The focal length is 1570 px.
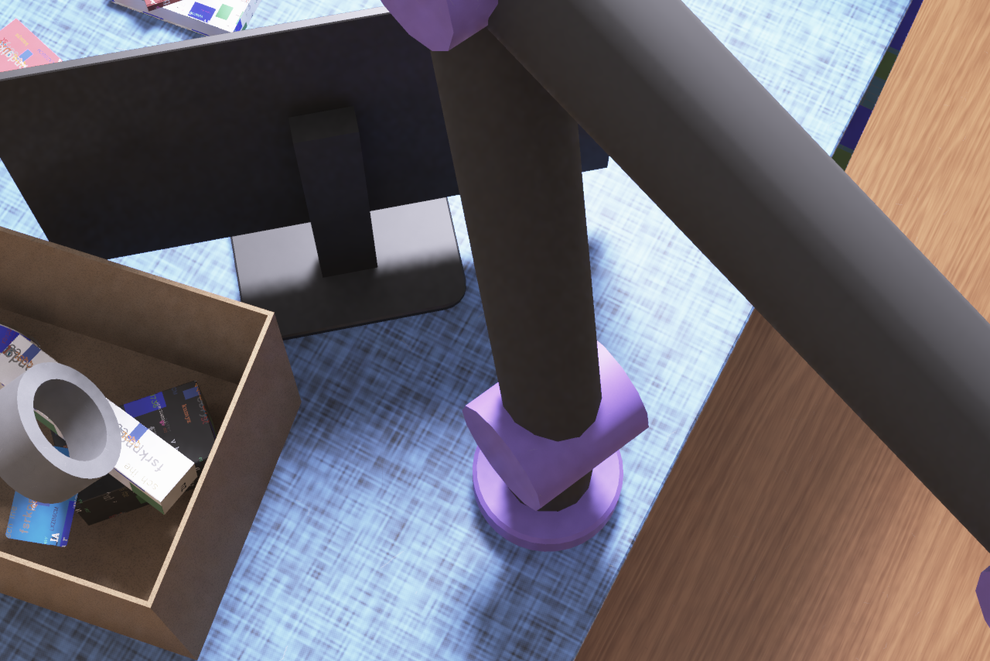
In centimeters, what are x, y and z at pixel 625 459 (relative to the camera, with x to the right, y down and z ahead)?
(12.3, 12.2, 148.9)

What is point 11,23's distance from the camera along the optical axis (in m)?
1.630

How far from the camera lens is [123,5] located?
5.486 feet

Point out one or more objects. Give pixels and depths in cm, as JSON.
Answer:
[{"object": "monitor", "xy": [257, 163], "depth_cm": 136.7}]

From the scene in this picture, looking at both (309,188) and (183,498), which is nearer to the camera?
(309,188)

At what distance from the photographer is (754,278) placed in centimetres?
80.2

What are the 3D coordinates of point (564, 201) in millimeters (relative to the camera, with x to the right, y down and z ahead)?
(44, -82, 998)

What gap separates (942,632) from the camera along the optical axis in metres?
2.247

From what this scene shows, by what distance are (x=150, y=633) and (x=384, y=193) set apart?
1.470ft

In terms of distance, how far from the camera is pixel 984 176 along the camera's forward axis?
2.526 m

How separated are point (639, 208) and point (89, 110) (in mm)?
586

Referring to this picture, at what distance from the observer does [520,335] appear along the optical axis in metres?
1.121

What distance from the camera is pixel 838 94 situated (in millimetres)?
1642

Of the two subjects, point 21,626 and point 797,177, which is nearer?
point 797,177

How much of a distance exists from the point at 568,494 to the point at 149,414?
38.6 centimetres

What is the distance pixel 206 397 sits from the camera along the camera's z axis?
4.936 ft

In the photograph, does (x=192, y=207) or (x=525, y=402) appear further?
(x=192, y=207)

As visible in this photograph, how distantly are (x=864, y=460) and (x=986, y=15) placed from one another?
0.828m
